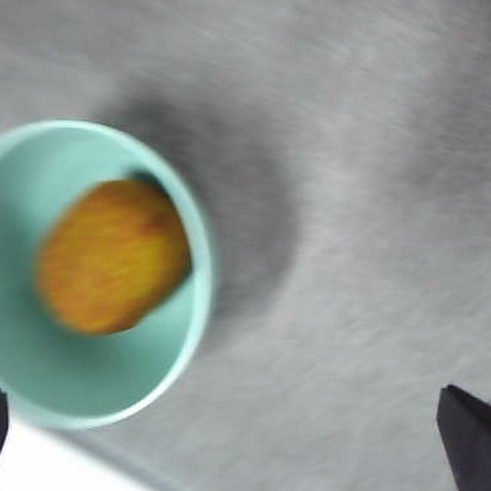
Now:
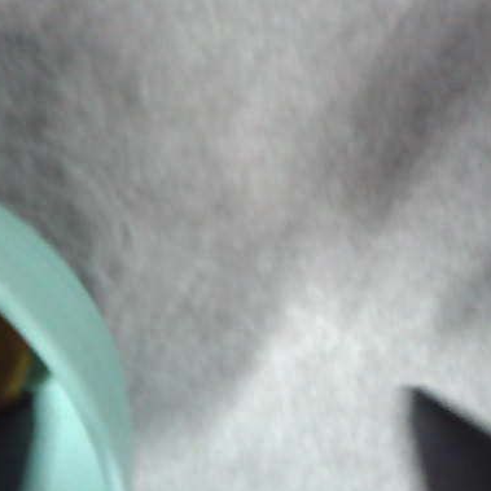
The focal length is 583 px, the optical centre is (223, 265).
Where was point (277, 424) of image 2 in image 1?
[308, 301]
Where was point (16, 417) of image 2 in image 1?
on the gripper
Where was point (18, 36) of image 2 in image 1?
[169, 104]
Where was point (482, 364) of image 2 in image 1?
[421, 246]
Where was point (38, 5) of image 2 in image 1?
[178, 90]
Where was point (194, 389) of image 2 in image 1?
[259, 282]
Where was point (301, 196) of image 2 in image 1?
[303, 159]
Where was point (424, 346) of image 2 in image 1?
[384, 238]
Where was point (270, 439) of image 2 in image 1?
[305, 312]
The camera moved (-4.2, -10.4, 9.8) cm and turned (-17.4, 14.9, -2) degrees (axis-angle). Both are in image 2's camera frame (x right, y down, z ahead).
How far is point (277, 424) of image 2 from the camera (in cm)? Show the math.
In image 1: (308, 301)
Lens distortion: small
Without the rotation = (308, 301) rotated by (17.4, -14.9, 2) degrees = (156, 121)
Disparity in y = 121 - 424 = -303 px
Pixels from centre = 121 - 265 = -144 px
Depth = (focal length · move down - pixels from centre · move ahead) / disparity = (583 · (-10.4) - (-144) · 9.8) / (-303) = (-6063.2 - (-1411.2)) / (-303) = -4652 / (-303) = 15.4 cm
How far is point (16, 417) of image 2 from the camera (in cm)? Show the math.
In image 1: it moves with the camera, so can't triangulate
Estimated depth ≈ 10.9 cm
